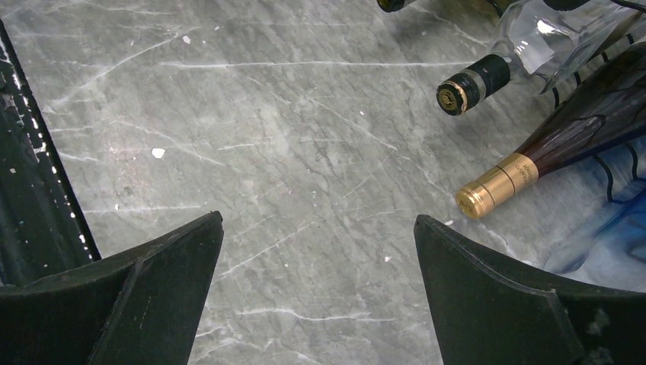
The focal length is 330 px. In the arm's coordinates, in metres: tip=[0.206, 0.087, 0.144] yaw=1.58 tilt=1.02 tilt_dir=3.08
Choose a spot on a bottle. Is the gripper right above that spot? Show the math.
Bottle: at (597, 121)
Where the gripper would land: (303, 226)
Offset right in the picture ≈ 0.243 m
Offset up in the picture ≈ 0.087 m
Picture right, in the arm's axes = (cos(yaw), sin(yaw)) = (cos(1.58), sin(1.58)) = (-0.009, 1.000)
Picture up, in the arm's axes = (-sin(yaw), cos(yaw)) = (-1.000, -0.009)
Move = offset right × picture right + offset up × picture up = 0.243 × (-0.009, 1.000) + 0.087 × (-1.000, -0.009) = (-0.089, 0.242) m
Goal = tip + move = (0.206, 0.087) + (-0.089, 0.242) = (0.117, 0.329) m
Distance to move = √((-0.089)² + 0.242²) = 0.258 m
Lined up (within 0.02 m)? 0.258 ≥ 0.02, so no
